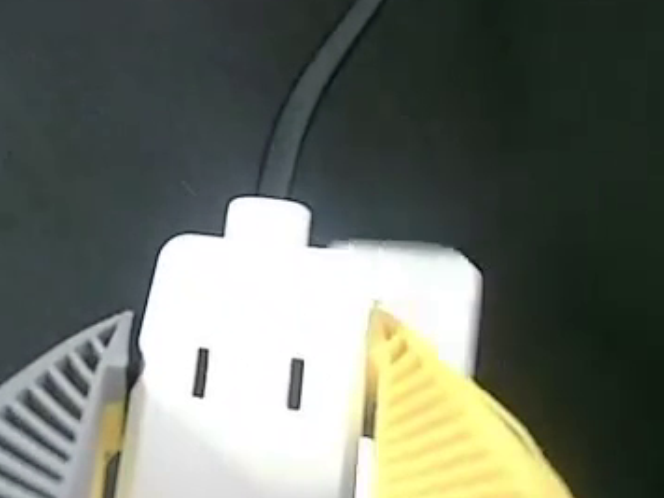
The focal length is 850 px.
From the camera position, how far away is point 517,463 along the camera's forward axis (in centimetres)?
9.9

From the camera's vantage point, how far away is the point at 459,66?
178 millimetres

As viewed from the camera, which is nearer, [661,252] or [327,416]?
[327,416]

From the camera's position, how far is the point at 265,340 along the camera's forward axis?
119 millimetres

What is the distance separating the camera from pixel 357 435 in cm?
11.7

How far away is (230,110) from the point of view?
0.589 ft

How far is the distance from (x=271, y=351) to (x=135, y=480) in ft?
0.082

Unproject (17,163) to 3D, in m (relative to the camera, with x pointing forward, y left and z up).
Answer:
(0.181, 0.070, 0.019)

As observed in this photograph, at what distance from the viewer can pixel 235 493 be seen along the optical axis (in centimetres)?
11.3

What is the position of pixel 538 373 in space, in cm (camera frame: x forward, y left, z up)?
(18.7, -4.2, -2.6)

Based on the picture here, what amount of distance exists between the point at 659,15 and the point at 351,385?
0.106 m

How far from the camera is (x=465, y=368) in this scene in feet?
0.541

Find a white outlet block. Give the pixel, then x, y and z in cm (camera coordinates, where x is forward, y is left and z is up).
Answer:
[239, 493], at (11.3, 1.2, -3.2)

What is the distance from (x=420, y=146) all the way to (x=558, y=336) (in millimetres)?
48

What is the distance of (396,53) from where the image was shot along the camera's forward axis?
17.7cm

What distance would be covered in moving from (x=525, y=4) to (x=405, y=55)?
25 mm
